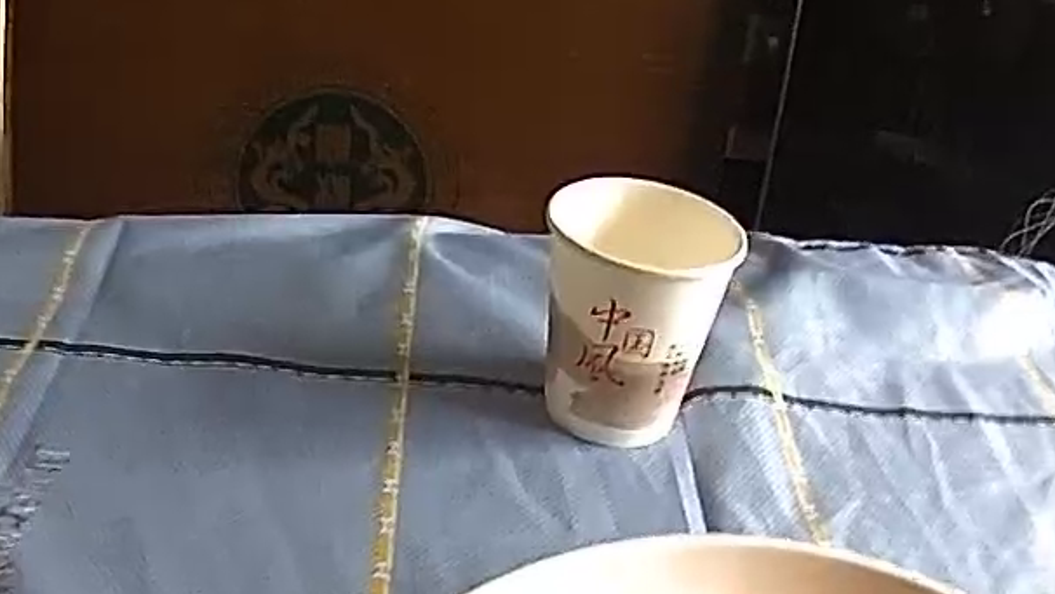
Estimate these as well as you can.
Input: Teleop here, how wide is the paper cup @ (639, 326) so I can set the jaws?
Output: I'd say 6.0 centimetres.
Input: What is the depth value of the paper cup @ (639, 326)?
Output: Depth: 37.2 centimetres.
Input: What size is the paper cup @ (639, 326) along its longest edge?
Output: I'd say 10.3 centimetres.
